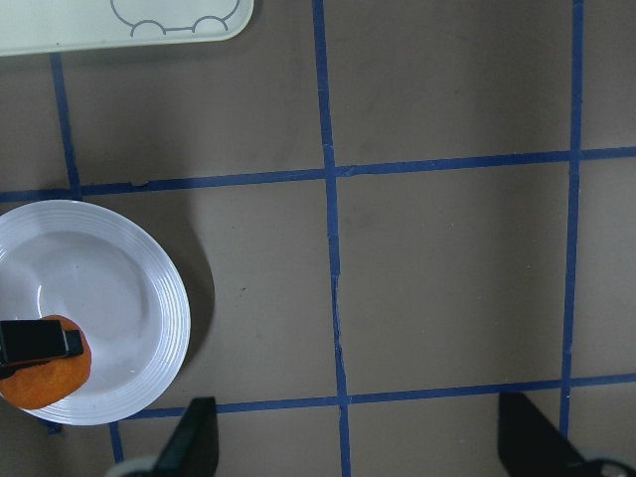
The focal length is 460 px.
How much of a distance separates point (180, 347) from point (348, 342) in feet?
0.550

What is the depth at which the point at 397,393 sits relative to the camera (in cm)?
48.9

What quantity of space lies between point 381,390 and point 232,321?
0.173 m

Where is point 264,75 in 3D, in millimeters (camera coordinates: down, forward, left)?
(-149, 425, 55)

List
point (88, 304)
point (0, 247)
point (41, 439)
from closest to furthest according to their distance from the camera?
point (0, 247), point (88, 304), point (41, 439)

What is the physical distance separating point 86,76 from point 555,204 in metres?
0.463

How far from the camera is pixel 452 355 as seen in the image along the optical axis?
1.582ft

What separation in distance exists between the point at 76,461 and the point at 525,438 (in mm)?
526

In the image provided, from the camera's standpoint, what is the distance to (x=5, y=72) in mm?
418

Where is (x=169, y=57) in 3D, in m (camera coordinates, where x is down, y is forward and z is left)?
(-0.163, 0.420, 0.142)

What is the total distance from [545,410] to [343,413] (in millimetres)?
219

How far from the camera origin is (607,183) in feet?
1.482

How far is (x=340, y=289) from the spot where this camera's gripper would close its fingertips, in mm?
307

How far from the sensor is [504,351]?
19.00 inches

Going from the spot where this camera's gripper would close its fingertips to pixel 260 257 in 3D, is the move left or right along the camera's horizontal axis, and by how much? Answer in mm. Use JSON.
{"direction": "left", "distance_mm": 74}

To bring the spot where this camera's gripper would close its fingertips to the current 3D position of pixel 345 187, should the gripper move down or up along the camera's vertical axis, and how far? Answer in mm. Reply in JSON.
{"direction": "up", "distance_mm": 107}

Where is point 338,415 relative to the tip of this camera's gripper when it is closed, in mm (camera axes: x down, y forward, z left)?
(133, 333, -5)

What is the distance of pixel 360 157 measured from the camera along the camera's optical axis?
44.2cm

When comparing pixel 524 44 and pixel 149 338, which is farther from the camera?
pixel 149 338

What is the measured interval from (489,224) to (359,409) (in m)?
0.238

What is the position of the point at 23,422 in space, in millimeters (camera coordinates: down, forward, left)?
(200, 486, 320)

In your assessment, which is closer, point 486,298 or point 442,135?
point 442,135

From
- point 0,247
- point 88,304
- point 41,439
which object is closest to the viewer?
point 0,247

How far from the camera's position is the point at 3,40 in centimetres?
41.0

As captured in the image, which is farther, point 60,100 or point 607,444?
point 607,444

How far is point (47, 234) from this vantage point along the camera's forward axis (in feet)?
1.381

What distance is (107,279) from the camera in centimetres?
45.5
